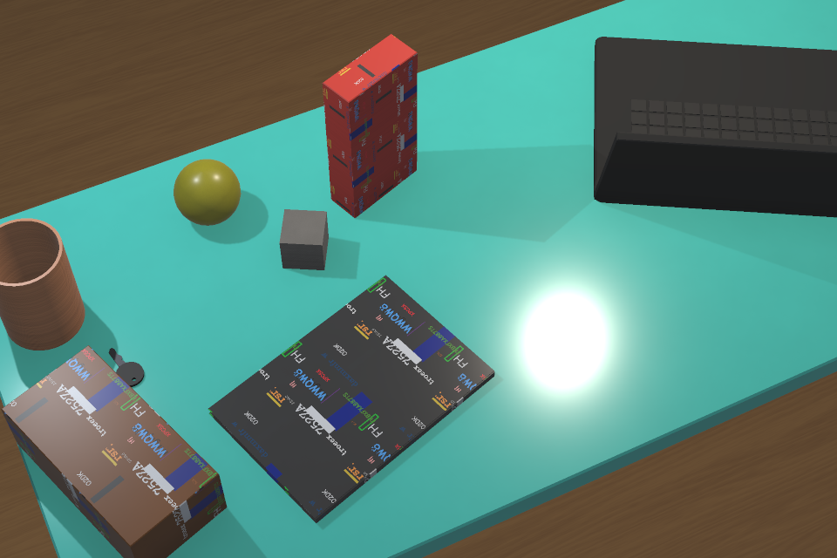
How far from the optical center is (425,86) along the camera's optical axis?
1.524 metres

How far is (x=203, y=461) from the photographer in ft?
3.886

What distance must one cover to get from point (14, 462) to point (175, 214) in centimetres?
91.6

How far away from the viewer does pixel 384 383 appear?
129.4 centimetres

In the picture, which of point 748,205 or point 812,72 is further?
point 812,72

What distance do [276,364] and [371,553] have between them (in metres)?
0.209

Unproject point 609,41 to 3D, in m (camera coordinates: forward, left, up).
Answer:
(1.548, -0.213, 0.264)

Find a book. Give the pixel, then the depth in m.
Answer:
[350,397], 1.285 m

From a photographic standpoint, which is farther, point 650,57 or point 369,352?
point 650,57

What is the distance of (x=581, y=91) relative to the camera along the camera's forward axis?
1521 millimetres

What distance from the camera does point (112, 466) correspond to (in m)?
1.182

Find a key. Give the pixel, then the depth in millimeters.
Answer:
(127,369), 1309 millimeters

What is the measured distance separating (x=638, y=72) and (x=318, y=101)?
1.180 meters

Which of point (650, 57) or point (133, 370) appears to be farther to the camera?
point (650, 57)

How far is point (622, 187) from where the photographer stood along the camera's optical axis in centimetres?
136.9

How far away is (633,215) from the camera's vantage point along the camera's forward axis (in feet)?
4.662

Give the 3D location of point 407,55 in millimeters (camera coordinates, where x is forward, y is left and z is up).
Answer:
(1310, 10, 211)

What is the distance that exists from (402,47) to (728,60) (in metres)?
0.417

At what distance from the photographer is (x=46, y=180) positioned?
8.210 feet
